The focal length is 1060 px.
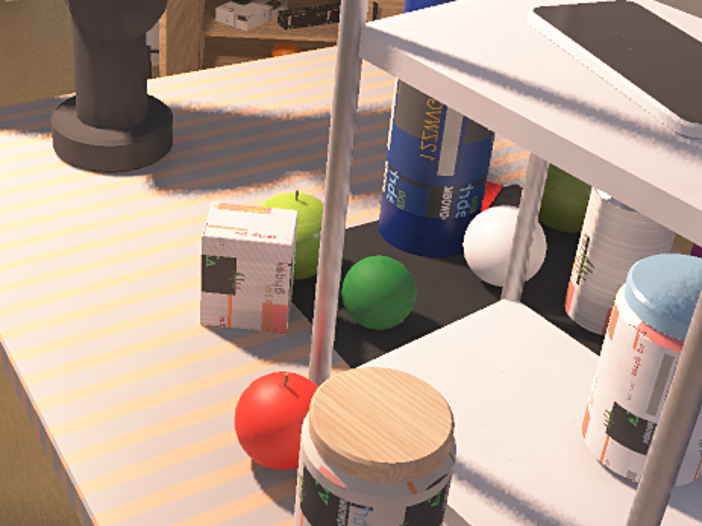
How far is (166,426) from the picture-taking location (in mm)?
720

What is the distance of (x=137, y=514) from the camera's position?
656 mm

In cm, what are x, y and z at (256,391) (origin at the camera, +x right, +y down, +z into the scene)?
(-6.0, 8.2, 67.7)

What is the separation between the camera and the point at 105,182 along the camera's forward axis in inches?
38.32

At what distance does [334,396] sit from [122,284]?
30.6cm

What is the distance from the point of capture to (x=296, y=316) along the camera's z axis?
83.4cm

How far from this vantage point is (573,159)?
0.500 metres

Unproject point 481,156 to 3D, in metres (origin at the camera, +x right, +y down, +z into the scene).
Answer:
(0.107, -0.088, 0.877)

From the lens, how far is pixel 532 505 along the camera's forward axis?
674mm

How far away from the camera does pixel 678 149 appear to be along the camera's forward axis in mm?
501

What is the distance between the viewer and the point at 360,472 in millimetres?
568

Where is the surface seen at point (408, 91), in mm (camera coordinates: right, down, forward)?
(46, -138, 848)

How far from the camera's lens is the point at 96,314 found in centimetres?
81.2
